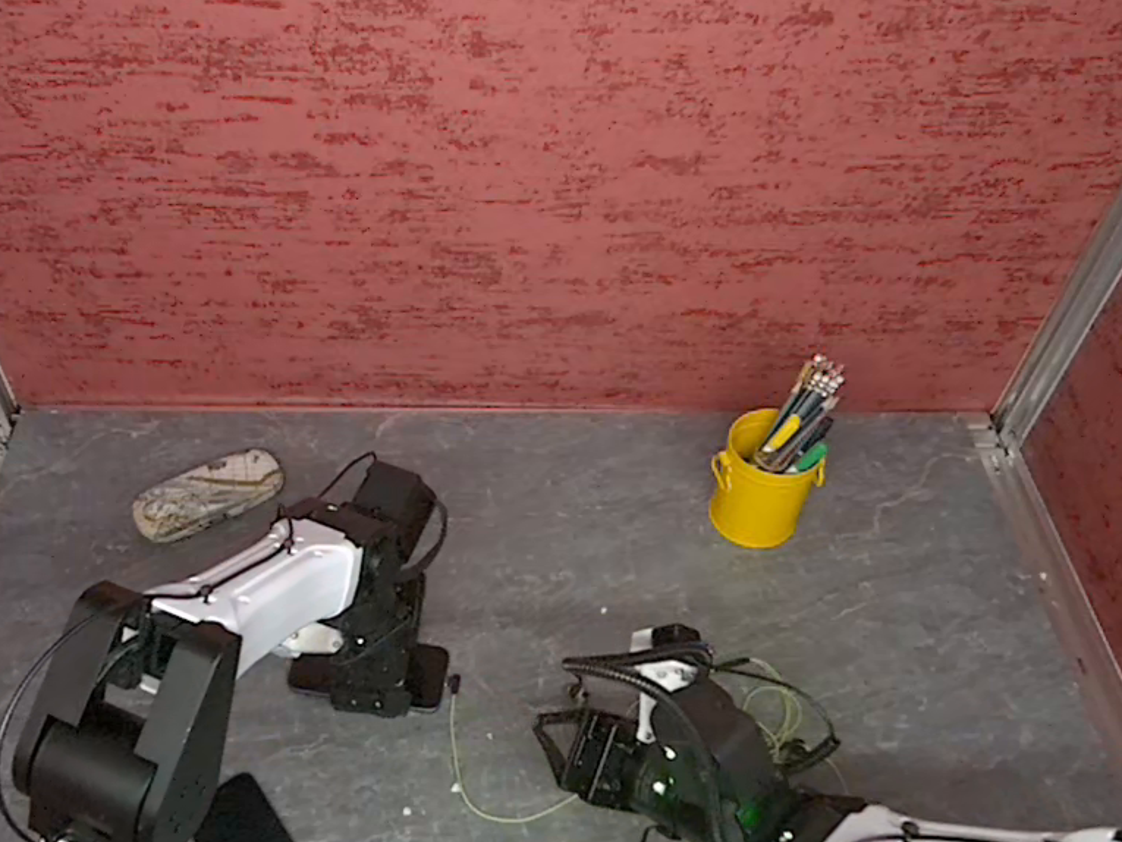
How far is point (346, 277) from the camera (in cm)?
111.8
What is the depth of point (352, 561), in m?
0.727
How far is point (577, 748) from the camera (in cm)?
80.0
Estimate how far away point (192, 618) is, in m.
0.584
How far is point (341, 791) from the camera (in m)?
0.943
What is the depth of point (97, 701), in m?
0.606
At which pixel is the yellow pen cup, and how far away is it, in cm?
(757, 506), 109.5 cm
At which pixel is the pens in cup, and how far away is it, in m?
(798, 437), 1.047 m
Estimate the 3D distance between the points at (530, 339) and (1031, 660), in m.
0.606
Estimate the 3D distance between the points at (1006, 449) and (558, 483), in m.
0.555
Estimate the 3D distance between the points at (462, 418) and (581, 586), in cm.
26.9
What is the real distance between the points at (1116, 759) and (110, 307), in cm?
111.5
